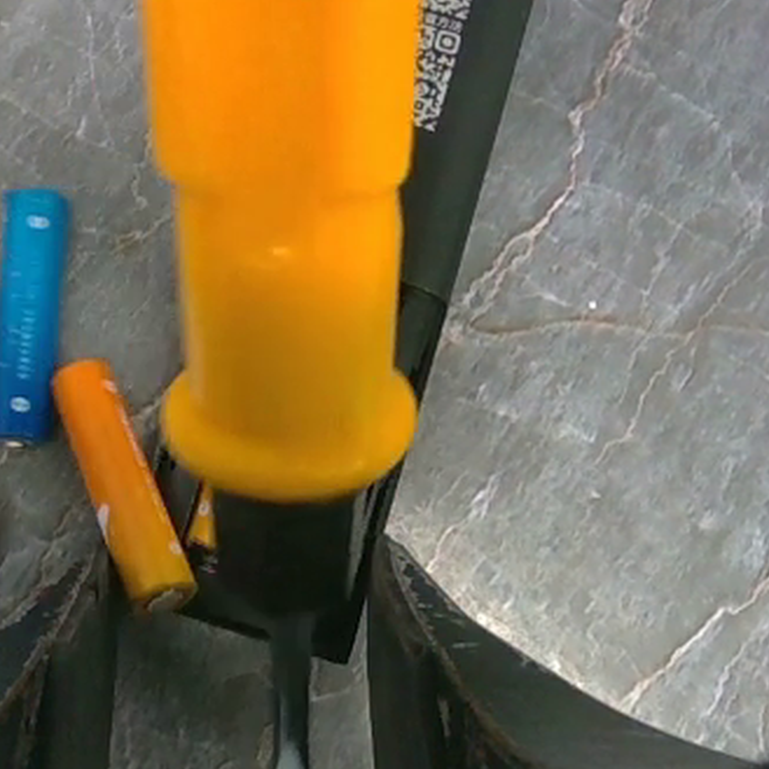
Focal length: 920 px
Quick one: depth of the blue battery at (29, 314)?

Roughly 6.0 inches from the viewpoint.

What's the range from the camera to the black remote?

5.9 inches.

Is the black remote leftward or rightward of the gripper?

Going by the photo, right.

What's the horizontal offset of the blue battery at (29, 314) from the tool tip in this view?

Maybe 1.4 inches left.

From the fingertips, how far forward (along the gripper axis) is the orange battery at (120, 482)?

0.2 inches ahead.

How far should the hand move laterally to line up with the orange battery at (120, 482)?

Just about 0.7 inches left.

